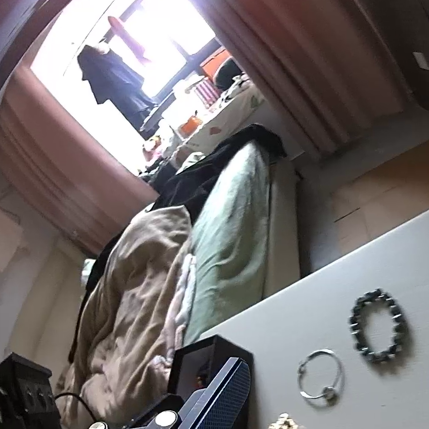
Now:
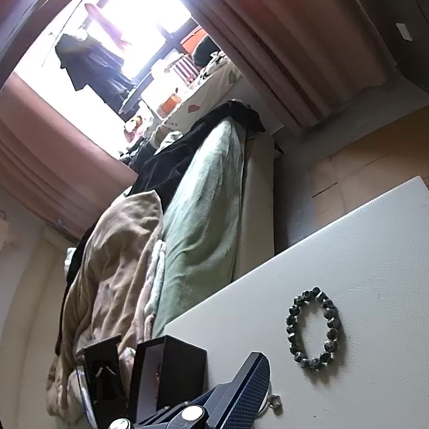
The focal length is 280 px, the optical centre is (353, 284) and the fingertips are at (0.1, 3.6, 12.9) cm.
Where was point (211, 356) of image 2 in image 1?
[258, 358]
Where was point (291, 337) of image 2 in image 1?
[356, 334]
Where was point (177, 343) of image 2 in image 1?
[227, 344]
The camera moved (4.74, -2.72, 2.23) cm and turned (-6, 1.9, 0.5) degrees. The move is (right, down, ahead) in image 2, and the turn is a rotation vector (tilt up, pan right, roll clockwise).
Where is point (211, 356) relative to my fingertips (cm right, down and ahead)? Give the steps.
Same point in image 1: (258, 358)
Lens distortion: too large to triangulate
Depth by eye: about 29.3 cm
Right of the camera: about -16.8 cm
Down from the camera: about 8.6 cm
Offset = (right, down, depth) - fingertips = (-16.8, 8.6, 29.3) - (0.1, 3.6, 12.9) = (-16.9, 5.0, 16.4) cm
Would the fingertips close on that exact spot? no
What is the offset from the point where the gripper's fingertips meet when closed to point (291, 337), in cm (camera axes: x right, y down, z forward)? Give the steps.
Same point in image 1: (356, 334)
Lens distortion: small
Corrected for the turn = (356, 334) rotated by (6, -1.9, -0.5) degrees = (347, 304)
Shift in x = 347 - 291 = 56 px
Pixels from centre = 347 - 353 = -6 px
Depth = (focal length * move right - pixels from centre * move ahead) / shift = (280 * 4.74 - (-6) * 2.23) / 56 = (1327.2 - (-13.38)) / 56 = 1340.58 / 56 = 23.9 cm
Right of the camera = (x - centre x) * depth / focal length = (291 - 353) * 23.9 / 280 = -5.3 cm
Down from the camera = (y - centre y) * depth / focal length = (337 - 284) * 23.9 / 280 = 4.5 cm
Offset = (right, down, depth) - fingertips = (-5.3, 4.5, 23.9) - (0.1, 3.6, 12.9) = (-5.4, 0.9, 11.0) cm
Would the fingertips close on that exact spot? no
